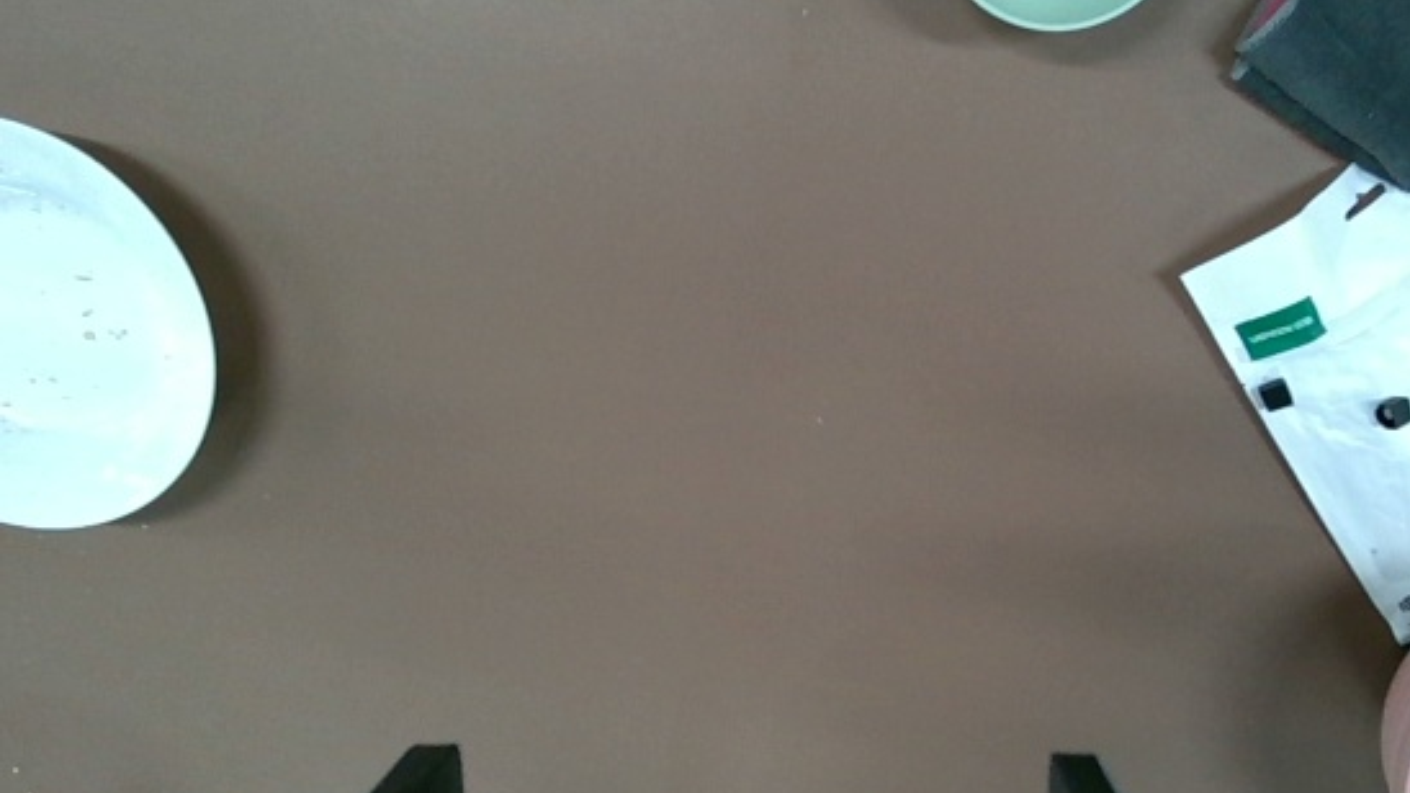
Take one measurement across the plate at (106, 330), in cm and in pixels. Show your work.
True span: about 19.7 cm
Opposite edges: (108, 171), (108, 521)
Span in the image = 521 - 171 = 350 px
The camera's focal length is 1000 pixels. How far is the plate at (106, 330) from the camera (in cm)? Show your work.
Depth = focal length * true span / span in the image = 1000 * 19.7 / 350 = 56.3 cm
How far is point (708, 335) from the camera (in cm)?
54.9
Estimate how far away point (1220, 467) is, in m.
0.560
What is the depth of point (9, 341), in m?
0.557
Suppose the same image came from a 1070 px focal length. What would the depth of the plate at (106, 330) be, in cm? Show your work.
Depth = focal length * true span / span in the image = 1070 * 19.7 / 350 = 60.2 cm
